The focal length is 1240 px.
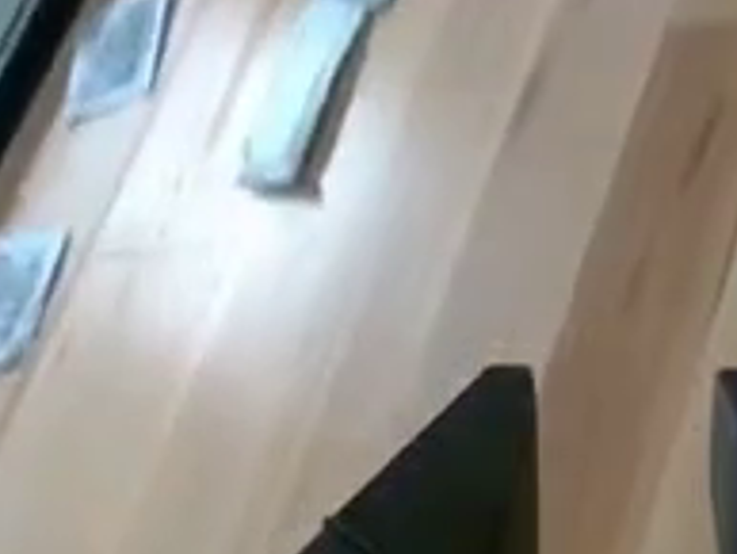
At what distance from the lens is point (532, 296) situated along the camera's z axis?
1.104 feet

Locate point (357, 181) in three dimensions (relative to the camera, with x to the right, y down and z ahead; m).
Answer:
(-0.003, -0.031, 0.403)

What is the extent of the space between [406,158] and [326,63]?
0.06 meters

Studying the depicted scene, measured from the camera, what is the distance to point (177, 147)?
47.9cm

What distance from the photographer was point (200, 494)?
1.277ft

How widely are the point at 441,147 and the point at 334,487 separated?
10.8 cm

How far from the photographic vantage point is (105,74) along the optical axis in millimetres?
533

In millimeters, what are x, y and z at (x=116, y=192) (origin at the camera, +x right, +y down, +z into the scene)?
(-96, -33, 493)

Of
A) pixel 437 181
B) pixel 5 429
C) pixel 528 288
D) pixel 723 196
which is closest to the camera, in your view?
pixel 723 196

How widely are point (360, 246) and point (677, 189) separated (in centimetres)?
11.0

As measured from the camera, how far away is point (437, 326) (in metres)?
0.35

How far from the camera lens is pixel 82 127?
53.0 cm

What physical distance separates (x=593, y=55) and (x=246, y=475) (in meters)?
0.16

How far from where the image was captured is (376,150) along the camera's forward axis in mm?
404

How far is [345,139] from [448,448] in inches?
13.22

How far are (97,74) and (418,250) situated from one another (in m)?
0.22

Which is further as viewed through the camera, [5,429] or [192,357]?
[5,429]

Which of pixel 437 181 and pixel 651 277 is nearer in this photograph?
pixel 651 277

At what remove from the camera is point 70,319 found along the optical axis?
0.47 meters

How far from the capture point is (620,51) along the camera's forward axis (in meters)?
0.35

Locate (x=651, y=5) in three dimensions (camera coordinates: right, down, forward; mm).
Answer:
(83, -79, 352)

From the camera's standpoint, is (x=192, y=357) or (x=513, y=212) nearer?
(x=513, y=212)

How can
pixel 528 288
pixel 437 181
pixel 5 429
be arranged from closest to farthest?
pixel 528 288, pixel 437 181, pixel 5 429
